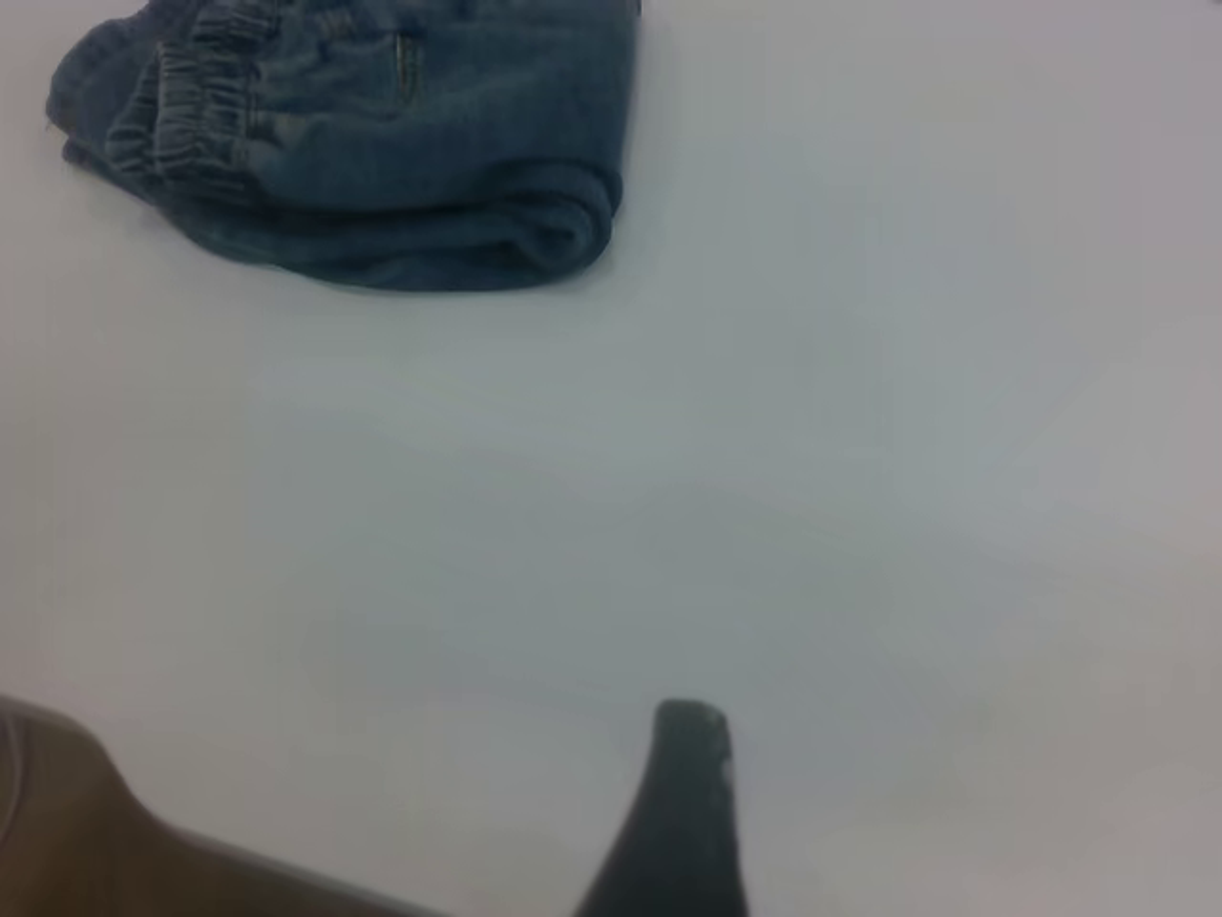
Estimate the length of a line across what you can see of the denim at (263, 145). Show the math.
Physical span ≈ 27.8 cm
Edges: (65, 145), (621, 145)
Apparent span = 621 - 65 = 556 px
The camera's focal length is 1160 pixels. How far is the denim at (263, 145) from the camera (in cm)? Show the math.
Depth = focal length * physical span / apparent span = 1160 * 27.8 / 556 = 58.0 cm
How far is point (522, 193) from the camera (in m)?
0.53
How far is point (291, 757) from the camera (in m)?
0.42
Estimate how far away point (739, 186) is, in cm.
56.8
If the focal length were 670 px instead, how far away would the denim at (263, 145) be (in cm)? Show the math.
Depth = focal length * physical span / apparent span = 670 * 27.8 / 556 = 33.5 cm
